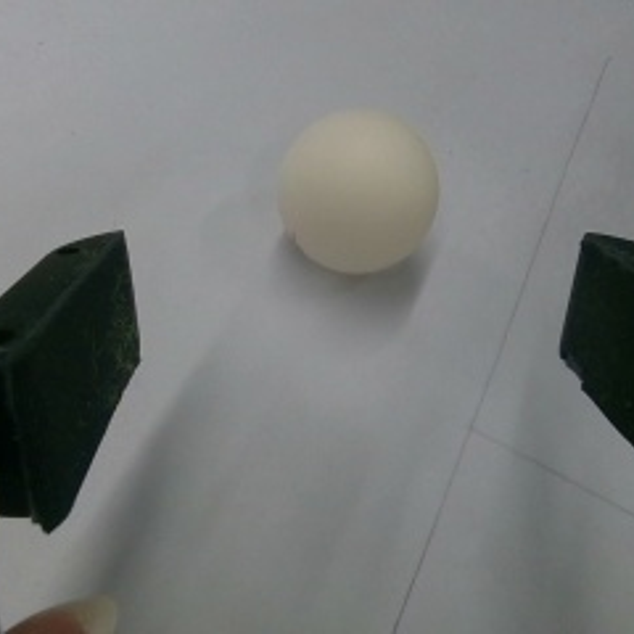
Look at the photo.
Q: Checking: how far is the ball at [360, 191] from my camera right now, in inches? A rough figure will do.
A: 5 inches
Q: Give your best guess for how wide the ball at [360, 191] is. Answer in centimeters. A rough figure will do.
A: 4 centimeters
